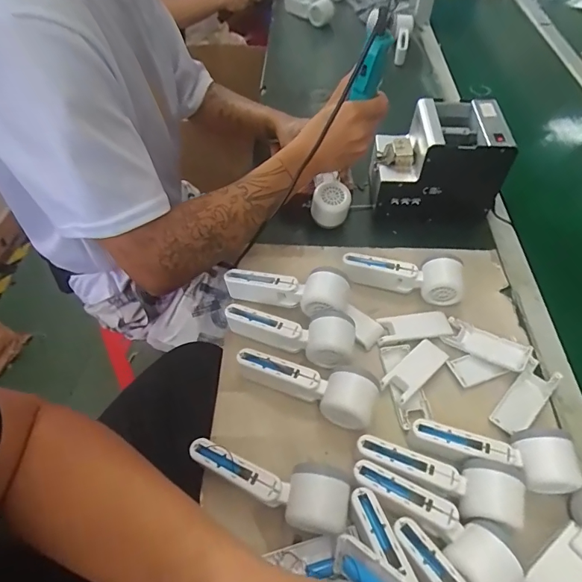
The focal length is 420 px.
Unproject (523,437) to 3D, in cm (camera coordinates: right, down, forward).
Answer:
(24.8, 15.7, 45.0)

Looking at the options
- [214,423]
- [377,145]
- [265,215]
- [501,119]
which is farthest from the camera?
[377,145]

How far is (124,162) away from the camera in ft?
1.518

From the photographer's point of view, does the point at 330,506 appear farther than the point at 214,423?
No

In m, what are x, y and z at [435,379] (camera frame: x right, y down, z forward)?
(0.184, 0.113, 0.537)

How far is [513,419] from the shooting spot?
0.489 m

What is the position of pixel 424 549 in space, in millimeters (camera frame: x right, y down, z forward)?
(124, 239, 389)

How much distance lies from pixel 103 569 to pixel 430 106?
2.211 feet

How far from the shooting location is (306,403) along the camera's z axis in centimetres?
50.0

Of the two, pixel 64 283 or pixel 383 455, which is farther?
pixel 64 283

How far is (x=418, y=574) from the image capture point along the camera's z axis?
0.371 m

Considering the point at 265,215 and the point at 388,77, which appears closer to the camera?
the point at 265,215

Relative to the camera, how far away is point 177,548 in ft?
0.845

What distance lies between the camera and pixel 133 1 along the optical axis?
57.8cm

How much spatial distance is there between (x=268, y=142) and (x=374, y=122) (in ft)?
0.894

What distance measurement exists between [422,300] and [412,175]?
19.5 cm

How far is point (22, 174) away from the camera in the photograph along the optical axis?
52.7 centimetres

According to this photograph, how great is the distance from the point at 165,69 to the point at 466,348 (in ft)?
2.205

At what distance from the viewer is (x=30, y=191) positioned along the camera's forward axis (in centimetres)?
53.9

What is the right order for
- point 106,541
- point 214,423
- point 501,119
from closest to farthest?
point 106,541 → point 214,423 → point 501,119

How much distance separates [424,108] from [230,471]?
1.871 feet

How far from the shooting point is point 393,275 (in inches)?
23.29

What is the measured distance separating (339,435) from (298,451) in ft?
0.166
